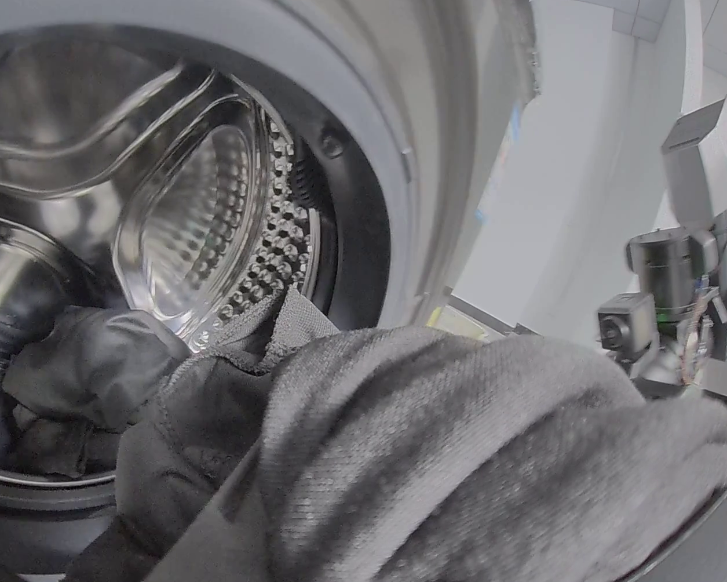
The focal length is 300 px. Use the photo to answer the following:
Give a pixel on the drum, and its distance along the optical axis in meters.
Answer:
[50, 193], 0.182 meters

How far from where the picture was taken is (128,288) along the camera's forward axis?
11.53 inches

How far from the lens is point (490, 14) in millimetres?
118

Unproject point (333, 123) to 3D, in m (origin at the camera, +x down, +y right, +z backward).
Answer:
(-0.056, -0.009, -0.092)

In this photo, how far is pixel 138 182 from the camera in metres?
0.251

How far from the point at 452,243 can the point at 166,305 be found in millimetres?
370

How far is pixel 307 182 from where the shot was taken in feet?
0.561

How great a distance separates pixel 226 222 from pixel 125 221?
164mm

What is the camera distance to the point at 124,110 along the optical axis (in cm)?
20.6

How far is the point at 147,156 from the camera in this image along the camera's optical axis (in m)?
0.247

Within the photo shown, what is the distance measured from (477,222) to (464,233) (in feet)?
0.095

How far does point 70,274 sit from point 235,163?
0.261m

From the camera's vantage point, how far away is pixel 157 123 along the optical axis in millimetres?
243

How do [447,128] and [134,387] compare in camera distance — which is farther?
[134,387]

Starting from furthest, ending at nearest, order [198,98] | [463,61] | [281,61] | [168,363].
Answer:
[198,98], [168,363], [463,61], [281,61]

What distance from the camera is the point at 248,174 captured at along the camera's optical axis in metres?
0.400

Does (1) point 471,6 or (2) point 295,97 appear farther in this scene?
(1) point 471,6

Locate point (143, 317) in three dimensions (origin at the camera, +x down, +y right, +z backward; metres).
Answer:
(0.031, -0.206, -0.239)
